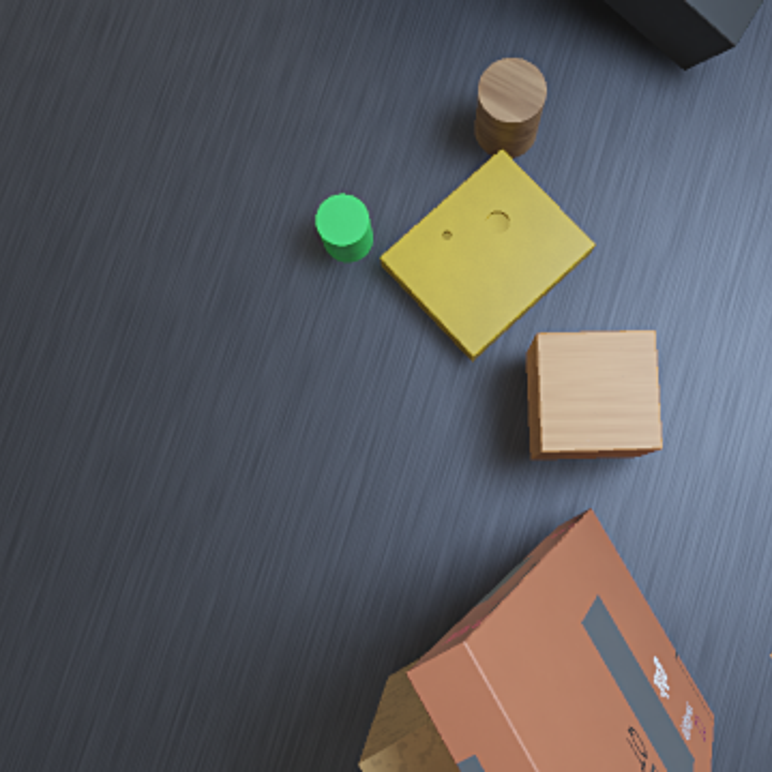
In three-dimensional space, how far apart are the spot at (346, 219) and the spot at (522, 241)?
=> 3.2 inches
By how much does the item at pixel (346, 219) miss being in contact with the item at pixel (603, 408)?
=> 3.5 inches
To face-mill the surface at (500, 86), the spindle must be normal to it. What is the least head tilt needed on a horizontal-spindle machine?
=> 90°
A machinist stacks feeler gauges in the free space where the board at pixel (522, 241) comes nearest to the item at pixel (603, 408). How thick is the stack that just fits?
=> 0.6 inches
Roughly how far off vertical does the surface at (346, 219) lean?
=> 90°
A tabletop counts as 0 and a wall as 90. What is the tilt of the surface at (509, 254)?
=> 0°
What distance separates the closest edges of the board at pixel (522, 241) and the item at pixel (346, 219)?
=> 0.4 inches
